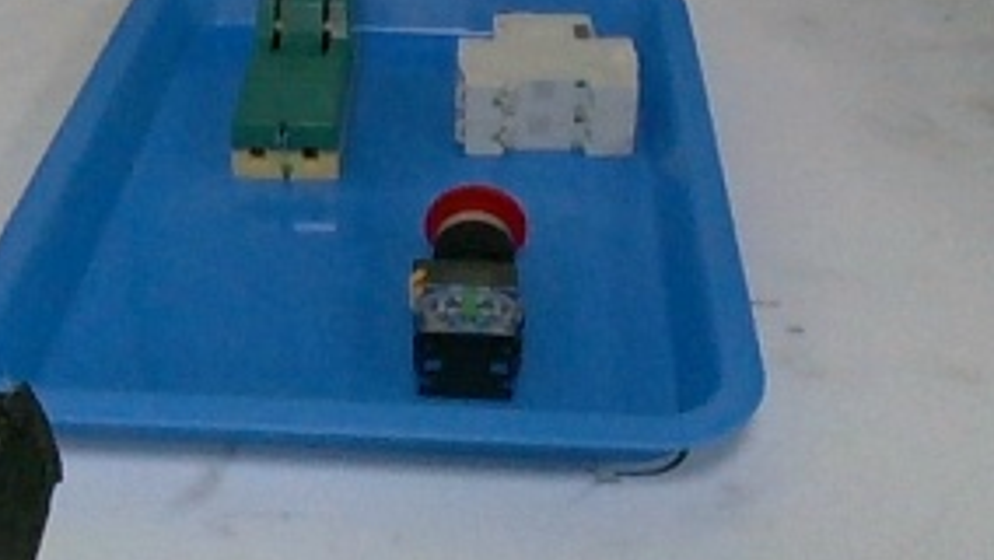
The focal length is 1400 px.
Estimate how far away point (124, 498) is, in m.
0.435
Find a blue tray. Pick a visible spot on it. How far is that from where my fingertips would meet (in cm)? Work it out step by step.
Where the fingertips would meet: at (590, 406), depth ≈ 10.2 cm
Blue tray: at (176, 299), depth ≈ 51.7 cm
Forward = object depth - fingertip depth = 51.7 - 10.2 = 41.5 cm
Right of the fingertips ≈ -11.7 cm
Down from the fingertips ≈ 4.8 cm
Distance = √(forward² + right² + down²) = √(41.5² + (-11.7)² + 4.8²) = 43.4 cm
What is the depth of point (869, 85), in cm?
66.5
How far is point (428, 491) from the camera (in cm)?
44.1
